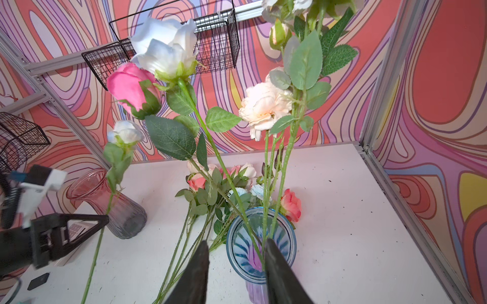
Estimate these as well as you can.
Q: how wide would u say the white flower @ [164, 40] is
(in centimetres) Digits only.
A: 6.1
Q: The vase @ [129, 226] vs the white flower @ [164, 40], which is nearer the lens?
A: white flower
